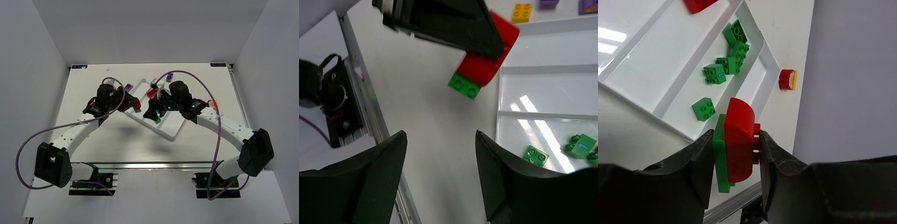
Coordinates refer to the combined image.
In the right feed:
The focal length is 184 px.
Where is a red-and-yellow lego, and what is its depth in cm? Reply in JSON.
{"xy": [787, 79], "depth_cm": 55.8}
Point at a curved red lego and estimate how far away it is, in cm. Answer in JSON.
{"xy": [739, 123], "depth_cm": 11.9}
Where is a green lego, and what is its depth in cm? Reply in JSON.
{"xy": [721, 156], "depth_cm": 13.2}
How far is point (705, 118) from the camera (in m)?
0.326
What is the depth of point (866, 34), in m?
0.647
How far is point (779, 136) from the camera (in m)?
0.644
